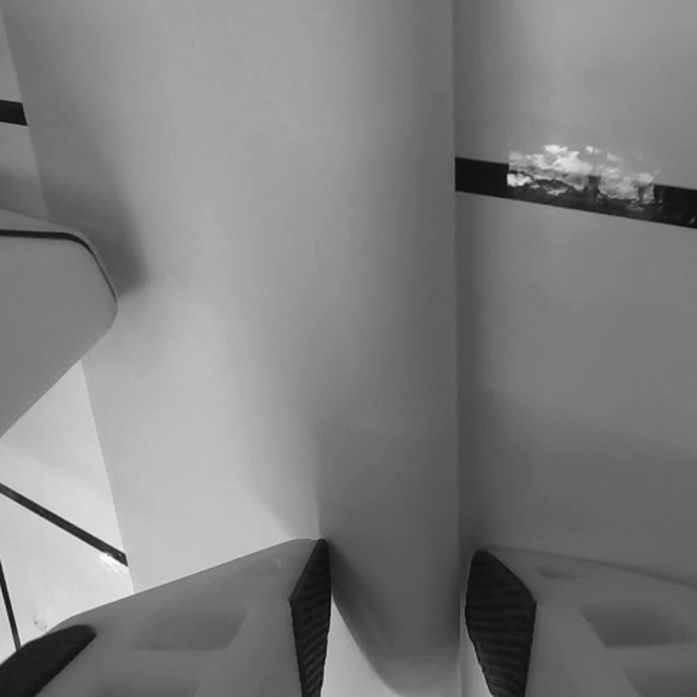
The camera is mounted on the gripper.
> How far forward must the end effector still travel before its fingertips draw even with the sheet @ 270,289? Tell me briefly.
Around 0.4in forward.
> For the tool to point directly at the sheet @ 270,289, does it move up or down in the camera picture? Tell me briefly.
Move up in the image.
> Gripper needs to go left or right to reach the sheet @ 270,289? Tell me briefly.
Left, as far as I can tell.
